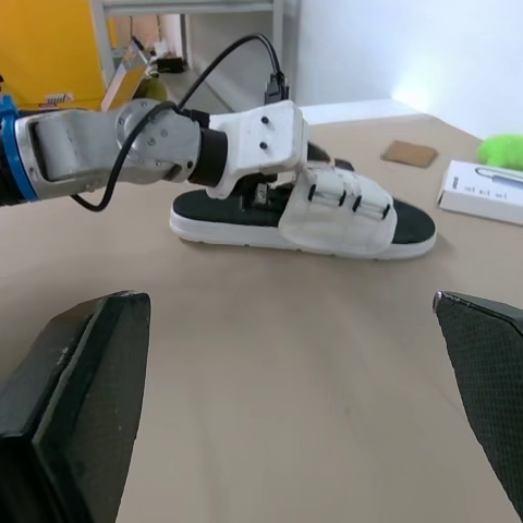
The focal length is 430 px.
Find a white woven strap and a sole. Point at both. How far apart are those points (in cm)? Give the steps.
White woven strap: pixel (339, 211), depth ≈ 36.7 cm
Sole: pixel (198, 231), depth ≈ 39.7 cm
Gap in the image plane ≈ 12.6 cm
Depth gap = 39.7 - 36.7 = 3.0 cm
Straight-line distance = √(gap in the image plane² + depth gap²) = √(12.6² + 3.0²) = 13.0 cm
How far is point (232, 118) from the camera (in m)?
0.330
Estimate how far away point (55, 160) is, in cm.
28.6
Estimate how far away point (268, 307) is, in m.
0.333
